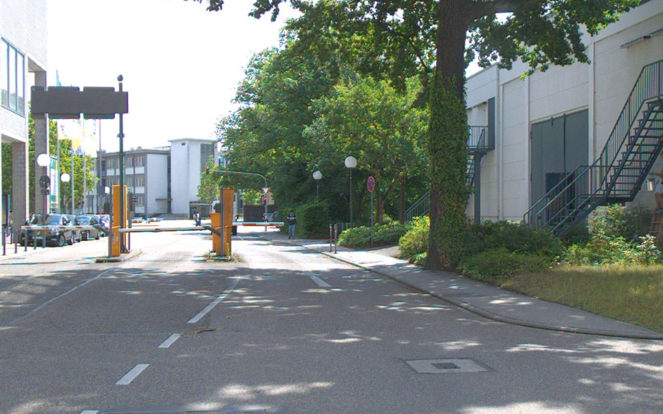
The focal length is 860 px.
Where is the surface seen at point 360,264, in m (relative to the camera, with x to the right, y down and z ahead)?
(0.84, 1.54, 24.42)

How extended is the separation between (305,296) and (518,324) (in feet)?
14.8

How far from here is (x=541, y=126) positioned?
34.2m

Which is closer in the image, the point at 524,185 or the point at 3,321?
the point at 3,321

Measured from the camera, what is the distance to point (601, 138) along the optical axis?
28962mm

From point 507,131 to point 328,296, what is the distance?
25293 mm

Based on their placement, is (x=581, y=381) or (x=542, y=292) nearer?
(x=581, y=381)

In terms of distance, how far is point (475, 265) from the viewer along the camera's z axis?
1918 centimetres

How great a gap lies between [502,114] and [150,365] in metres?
32.5

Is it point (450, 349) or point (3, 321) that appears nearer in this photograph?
point (450, 349)

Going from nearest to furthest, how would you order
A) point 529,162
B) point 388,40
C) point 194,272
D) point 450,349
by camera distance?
1. point 450,349
2. point 194,272
3. point 388,40
4. point 529,162

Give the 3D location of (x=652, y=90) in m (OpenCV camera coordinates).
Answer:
(9.60, -3.32, 25.66)

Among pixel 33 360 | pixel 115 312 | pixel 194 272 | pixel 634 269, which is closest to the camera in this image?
pixel 33 360

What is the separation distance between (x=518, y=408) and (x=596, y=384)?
117cm

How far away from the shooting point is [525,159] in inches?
1428

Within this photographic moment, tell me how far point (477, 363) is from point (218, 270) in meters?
13.5

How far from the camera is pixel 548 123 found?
111 ft

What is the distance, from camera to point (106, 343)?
977cm

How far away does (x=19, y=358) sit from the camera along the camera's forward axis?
29.4 feet

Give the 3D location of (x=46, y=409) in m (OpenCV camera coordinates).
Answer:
(-2.19, 1.48, 6.64)

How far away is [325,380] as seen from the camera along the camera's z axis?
7.77m

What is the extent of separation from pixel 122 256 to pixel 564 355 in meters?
19.4

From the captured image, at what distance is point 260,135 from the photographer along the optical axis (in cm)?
6921
